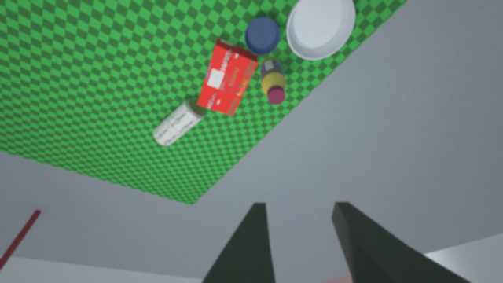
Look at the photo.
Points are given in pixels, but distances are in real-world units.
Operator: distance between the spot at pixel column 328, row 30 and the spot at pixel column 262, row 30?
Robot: 11.9 centimeters
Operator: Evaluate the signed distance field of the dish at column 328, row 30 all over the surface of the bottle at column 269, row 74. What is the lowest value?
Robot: 3.5 centimeters
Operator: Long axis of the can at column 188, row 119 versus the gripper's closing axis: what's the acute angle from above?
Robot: 41°
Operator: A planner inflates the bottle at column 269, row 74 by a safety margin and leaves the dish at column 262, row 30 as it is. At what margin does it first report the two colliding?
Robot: 1.6 centimeters
